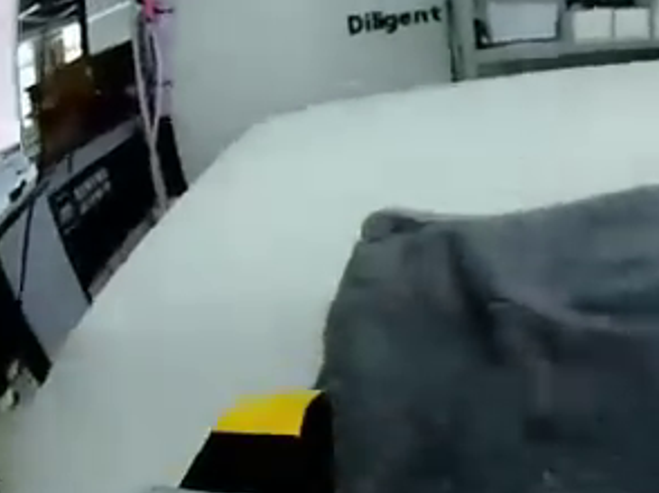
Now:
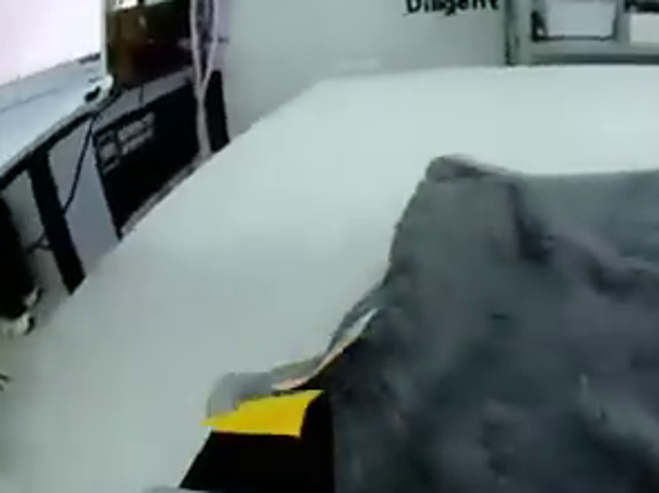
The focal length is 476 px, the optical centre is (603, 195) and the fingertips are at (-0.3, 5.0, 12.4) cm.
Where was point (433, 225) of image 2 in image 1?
[369, 299]
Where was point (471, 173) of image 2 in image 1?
[409, 226]
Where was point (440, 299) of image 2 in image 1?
[381, 390]
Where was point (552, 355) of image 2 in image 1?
[508, 448]
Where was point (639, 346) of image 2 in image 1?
[603, 423]
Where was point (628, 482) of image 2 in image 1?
out of view
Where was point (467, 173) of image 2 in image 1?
[404, 227]
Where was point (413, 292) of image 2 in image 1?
[352, 386]
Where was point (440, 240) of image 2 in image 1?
[377, 317]
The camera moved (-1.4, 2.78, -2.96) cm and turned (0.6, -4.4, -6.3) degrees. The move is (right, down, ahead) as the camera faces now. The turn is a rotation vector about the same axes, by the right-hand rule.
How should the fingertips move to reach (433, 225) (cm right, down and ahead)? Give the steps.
Same point in image 1: (369, 299)
Lens distortion: too large to triangulate
Estimated depth: about 29.3 cm
Right of the camera: about -10.9 cm
Down from the camera: about 1.9 cm
Offset = (right, down, depth) - fingertips = (-10.9, 1.9, 29.3) - (-0.3, 5.0, 12.4) = (-10.6, -3.1, 16.9) cm
Between the fingers? no
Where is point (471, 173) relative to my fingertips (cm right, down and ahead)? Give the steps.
Same point in image 1: (409, 226)
Lens distortion: small
Without the rotation = (409, 226) rotated by (-0.6, 4.4, 6.3) degrees = (448, 211)
Disparity in y = 211 - 173 = 38 px
Pixels from centre = 211 - 195 = 16 px
Depth = (focal length * move down - pixels from centre * move ahead) / disparity = (476 * 2.78 - 16 * (-2.96)) / 38 = (1323.28 - (-47.36)) / 38 = 1370.64 / 38 = 36.1 cm
Right of the camera: about -10.2 cm
Down from the camera: about -1.7 cm
Offset = (right, down, depth) - fingertips = (-10.2, -1.7, 36.1) - (-0.3, 5.0, 12.4) = (-9.9, -6.7, 23.7) cm
Between the fingers? no
